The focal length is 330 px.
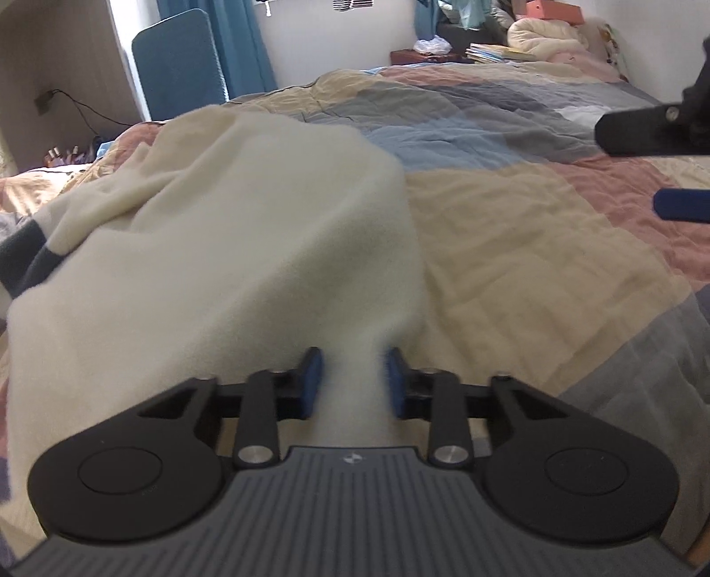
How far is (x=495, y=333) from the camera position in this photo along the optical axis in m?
0.170

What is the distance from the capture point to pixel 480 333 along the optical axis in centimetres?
17.1

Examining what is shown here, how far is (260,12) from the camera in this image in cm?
151.0

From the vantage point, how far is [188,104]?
111.4 centimetres

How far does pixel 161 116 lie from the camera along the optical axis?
1110 millimetres

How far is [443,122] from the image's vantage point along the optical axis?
0.403 m

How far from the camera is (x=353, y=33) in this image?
1.767 metres

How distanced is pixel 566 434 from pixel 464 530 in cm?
3.5

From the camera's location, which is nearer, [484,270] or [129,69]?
[484,270]

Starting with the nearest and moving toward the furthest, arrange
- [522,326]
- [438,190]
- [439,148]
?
[522,326] < [438,190] < [439,148]

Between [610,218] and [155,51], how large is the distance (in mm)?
1530

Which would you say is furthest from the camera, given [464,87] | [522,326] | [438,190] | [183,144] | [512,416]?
[464,87]

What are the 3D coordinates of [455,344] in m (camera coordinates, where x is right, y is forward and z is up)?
(0.053, 0.169, -0.035)

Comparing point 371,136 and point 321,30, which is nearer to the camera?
point 371,136

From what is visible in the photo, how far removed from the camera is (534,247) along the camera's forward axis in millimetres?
213

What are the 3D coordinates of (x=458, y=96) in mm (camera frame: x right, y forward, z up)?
(164, 456, 293)

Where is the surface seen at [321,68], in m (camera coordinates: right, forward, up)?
(-0.234, 1.883, 1.404)

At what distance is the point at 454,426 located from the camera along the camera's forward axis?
70 millimetres

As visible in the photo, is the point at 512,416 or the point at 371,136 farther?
the point at 371,136

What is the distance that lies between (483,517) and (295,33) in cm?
233.0

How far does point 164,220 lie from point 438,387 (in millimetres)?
287

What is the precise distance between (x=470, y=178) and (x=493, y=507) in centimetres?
28.7

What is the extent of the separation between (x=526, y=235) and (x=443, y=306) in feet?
0.327
